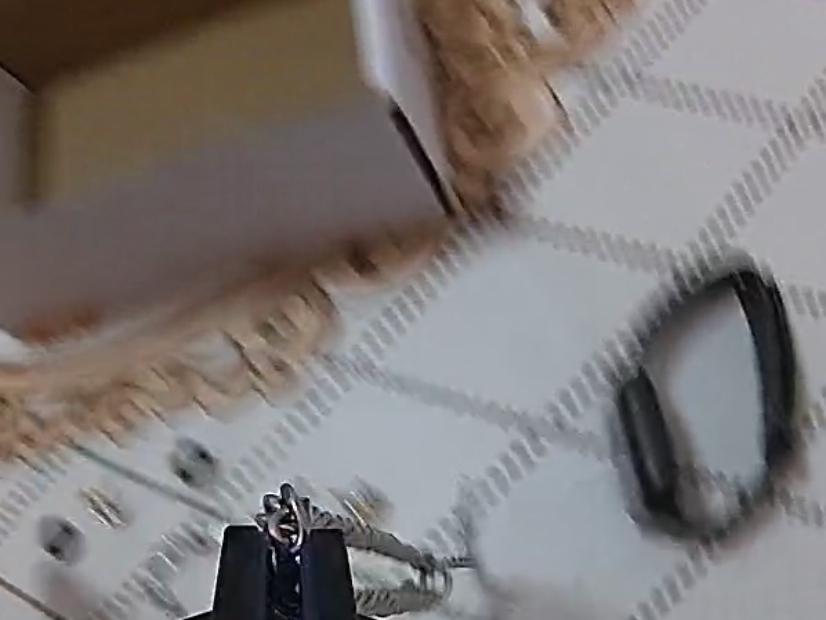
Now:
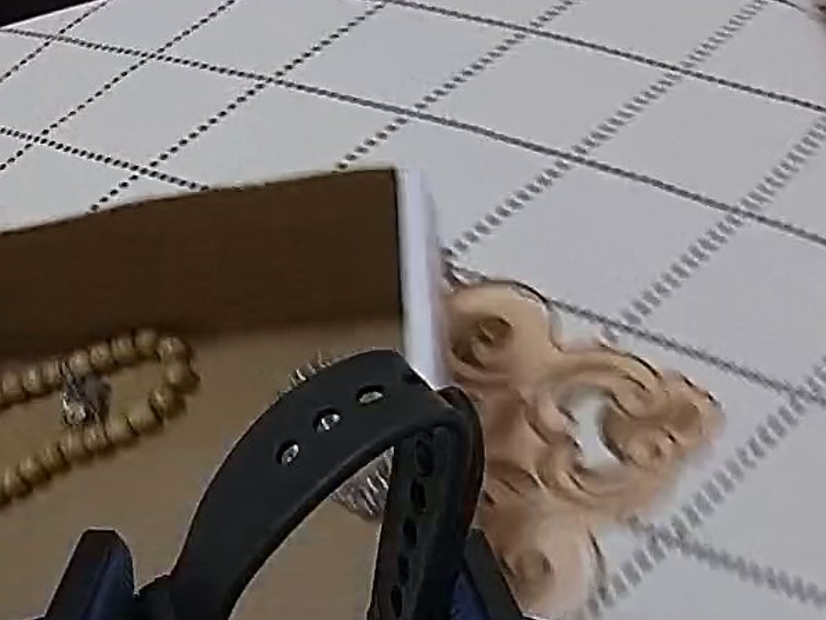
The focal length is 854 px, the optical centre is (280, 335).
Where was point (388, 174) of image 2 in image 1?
out of view
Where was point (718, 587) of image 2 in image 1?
[669, 114]
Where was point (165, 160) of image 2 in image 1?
out of view
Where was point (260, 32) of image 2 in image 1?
out of view
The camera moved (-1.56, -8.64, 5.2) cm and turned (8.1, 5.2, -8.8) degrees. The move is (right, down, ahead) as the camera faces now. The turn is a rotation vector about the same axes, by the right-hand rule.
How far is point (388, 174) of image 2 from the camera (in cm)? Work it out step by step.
Same point in image 1: out of view, so can't triangulate
Depth by eye ≈ 21.3 cm
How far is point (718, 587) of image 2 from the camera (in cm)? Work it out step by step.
Same point in image 1: (669, 114)
Lens distortion: too large to triangulate
Depth by eye ≈ 20.6 cm
